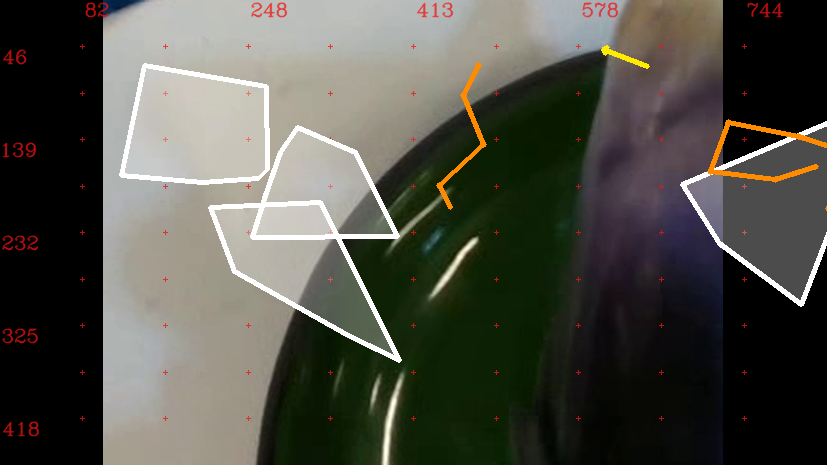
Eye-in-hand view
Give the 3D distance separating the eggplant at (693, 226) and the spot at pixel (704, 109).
1.5 cm
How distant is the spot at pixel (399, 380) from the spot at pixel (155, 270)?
7.3 cm
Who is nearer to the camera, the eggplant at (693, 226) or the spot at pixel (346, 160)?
The eggplant at (693, 226)
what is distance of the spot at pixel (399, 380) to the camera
29.4 cm
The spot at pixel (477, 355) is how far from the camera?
29.6 cm
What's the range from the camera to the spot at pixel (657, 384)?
14.8 cm
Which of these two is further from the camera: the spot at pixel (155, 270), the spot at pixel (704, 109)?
The spot at pixel (155, 270)
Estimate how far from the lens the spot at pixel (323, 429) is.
28.2 cm
